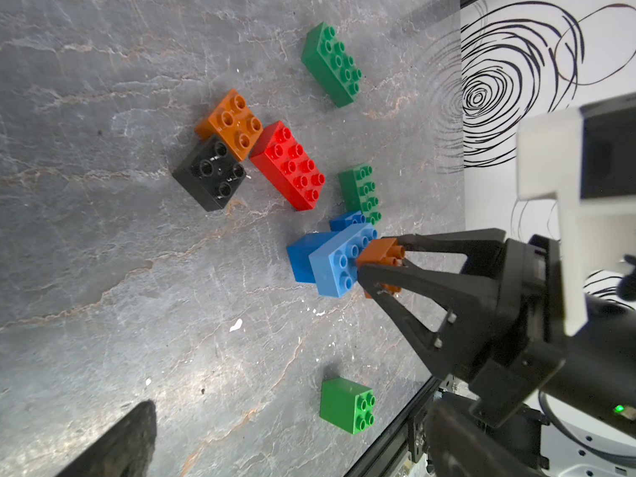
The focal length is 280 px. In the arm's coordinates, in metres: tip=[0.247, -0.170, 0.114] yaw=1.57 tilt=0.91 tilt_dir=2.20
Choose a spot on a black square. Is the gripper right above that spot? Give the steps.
Black square: at (209, 173)
Where the gripper would land: (161, 344)
Offset right in the image: about 0.020 m
Offset up in the image: about 0.095 m
Image right, in the arm's axes = (cos(yaw), sin(yaw)) = (cos(1.57), sin(1.57)) = (0.001, 1.000)
Image up, in the arm's axes = (-sin(yaw), cos(yaw)) = (-1.000, 0.001)
Move = offset right * image right + offset up * image up = 0.020 * (0.001, 1.000) + 0.095 * (-1.000, 0.001) = (-0.095, 0.020) m
New position = tip + move = (0.247, -0.170) + (-0.095, 0.020) = (0.152, -0.150) m
Length of the move = sqrt((-0.095)^2 + 0.020^2) = 0.097 m
Lined up (within 0.02 m)? 0.097 >= 0.02, so no
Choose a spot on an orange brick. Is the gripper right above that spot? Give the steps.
Orange brick: at (231, 120)
Where the gripper would land: (161, 344)
Offset right in the image: about 0.035 m
Offset up in the image: about 0.129 m
Image right, in the arm's axes = (cos(yaw), sin(yaw)) = (cos(1.57), sin(1.57)) = (0.001, 1.000)
Image up, in the arm's axes = (-sin(yaw), cos(yaw)) = (-1.000, 0.001)
Move = offset right * image right + offset up * image up = 0.035 * (0.001, 1.000) + 0.129 * (-1.000, 0.001) = (-0.129, 0.035) m
New position = tip + move = (0.247, -0.170) + (-0.129, 0.035) = (0.118, -0.135) m
Length of the move = sqrt((-0.129)^2 + 0.035^2) = 0.134 m
Lined up (within 0.02 m)? 0.134 >= 0.02, so no
